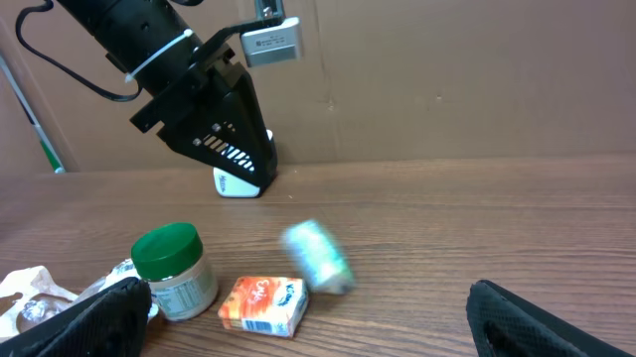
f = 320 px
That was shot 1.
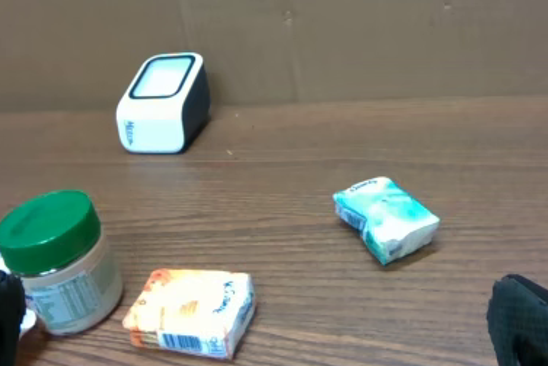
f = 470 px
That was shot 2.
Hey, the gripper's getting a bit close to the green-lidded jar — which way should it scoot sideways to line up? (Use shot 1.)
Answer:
left
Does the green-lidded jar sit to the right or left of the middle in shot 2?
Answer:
left
